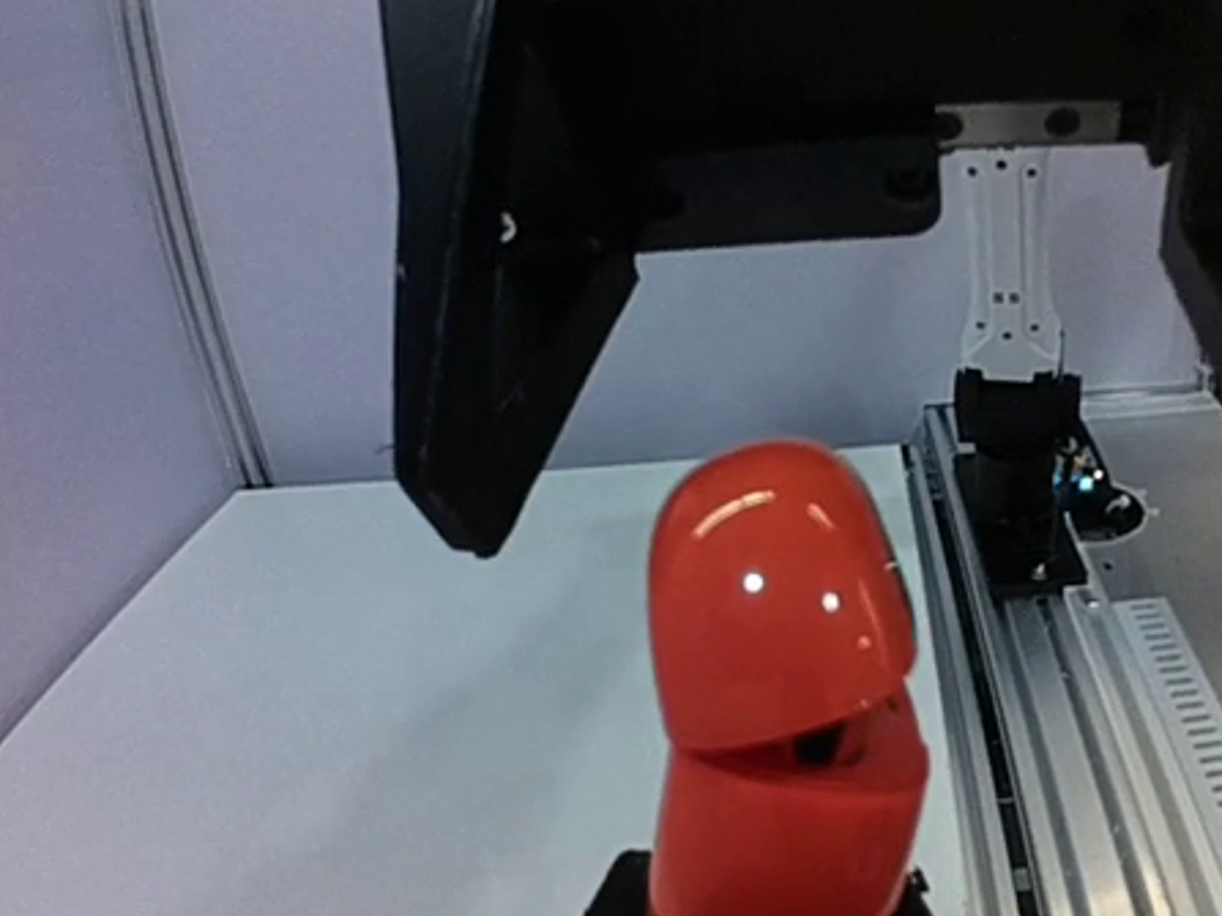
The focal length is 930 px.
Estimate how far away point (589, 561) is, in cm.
71.0
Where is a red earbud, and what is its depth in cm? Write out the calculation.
Pixel: (780, 613)
Edge pixels: (668, 724), (917, 724)
Size in pixels = 917 - 668 = 249 px
Real size ~ 2.0 cm
Distance = focal length * real size / size in pixels = 930 * 2.0 / 249 = 7.5 cm
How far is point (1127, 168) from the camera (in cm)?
78.4
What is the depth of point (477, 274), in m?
0.093
